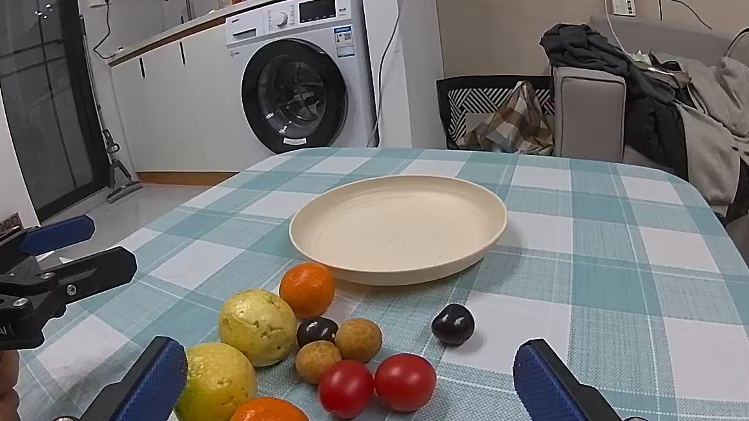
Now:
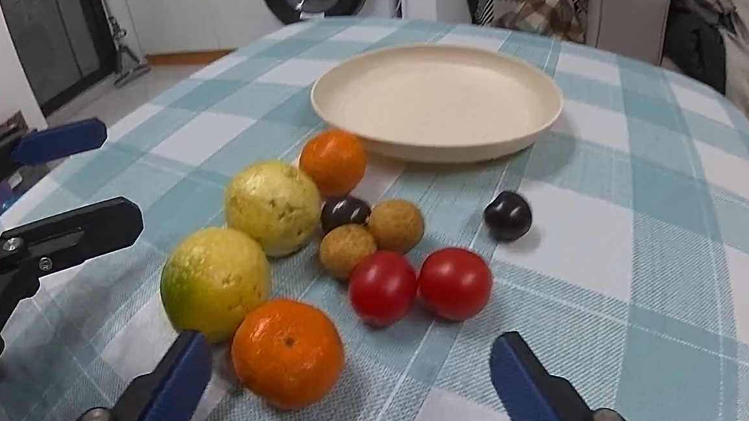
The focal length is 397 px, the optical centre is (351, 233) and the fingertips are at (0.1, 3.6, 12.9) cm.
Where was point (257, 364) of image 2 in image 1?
out of view
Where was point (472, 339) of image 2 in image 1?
out of view
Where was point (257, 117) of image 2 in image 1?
[243, 247]
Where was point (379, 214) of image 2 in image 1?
[343, 331]
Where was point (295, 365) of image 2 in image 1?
out of view
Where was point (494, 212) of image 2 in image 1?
[441, 322]
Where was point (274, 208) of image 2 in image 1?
[257, 328]
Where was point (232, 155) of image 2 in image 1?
[223, 281]
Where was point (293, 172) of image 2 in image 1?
[273, 298]
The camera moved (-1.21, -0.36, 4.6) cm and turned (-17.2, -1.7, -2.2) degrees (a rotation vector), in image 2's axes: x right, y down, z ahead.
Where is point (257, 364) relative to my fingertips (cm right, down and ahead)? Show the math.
Same point in image 1: out of view, so can't triangulate
Depth ≈ 12.8 cm
Right of the camera ≈ -3.2 cm
Down from the camera ≈ 4.5 cm
Offset = (right, down, depth) − fingertips = (-3.2, 4.5, 12.8) − (0.1, 3.6, 12.9) = (-3.3, 0.9, -0.1) cm
Is that point where the fingertips would close? maybe
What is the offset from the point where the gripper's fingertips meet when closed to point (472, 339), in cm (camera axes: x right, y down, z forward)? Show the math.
Same point in image 1: out of view, so can't triangulate
Depth ≈ 16.0 cm
Right of the camera ≈ 5.2 cm
Down from the camera ≈ 4.5 cm
Offset = (right, down, depth) − fingertips = (5.2, 4.5, 16.0) − (0.1, 3.6, 12.9) = (5.1, 0.9, 3.1) cm
Is that point where the fingertips would close? no
